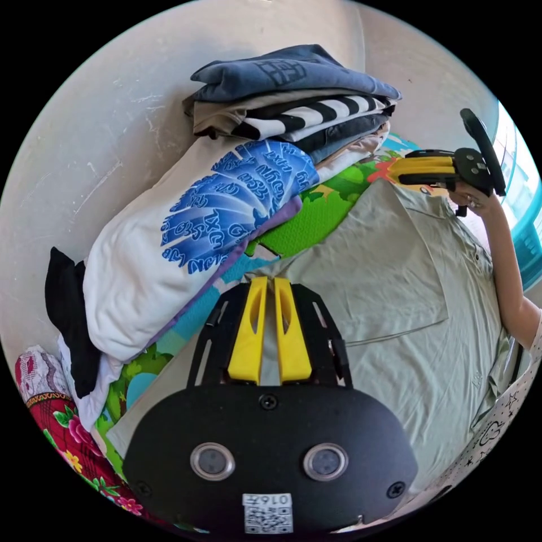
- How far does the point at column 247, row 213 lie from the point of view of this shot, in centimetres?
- 17.3 cm.
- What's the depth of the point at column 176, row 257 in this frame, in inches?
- 6.4 in.
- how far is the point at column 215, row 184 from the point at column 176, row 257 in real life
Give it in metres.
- 0.105 m.
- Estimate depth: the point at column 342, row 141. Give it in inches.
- 10.5 in.
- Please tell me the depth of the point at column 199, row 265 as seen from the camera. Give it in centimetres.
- 16.5 cm.
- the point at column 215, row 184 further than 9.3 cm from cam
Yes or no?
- Yes.
